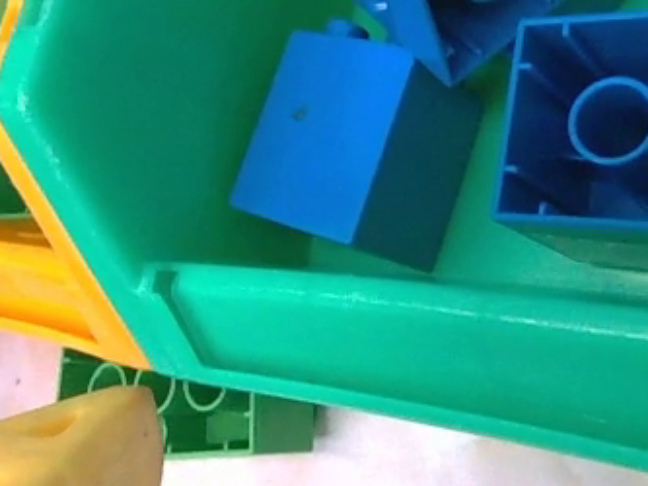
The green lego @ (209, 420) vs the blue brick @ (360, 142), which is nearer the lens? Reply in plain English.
Between the green lego @ (209, 420) and the blue brick @ (360, 142), the one more in the foreground is the blue brick.
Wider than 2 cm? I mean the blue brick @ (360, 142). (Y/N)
Y
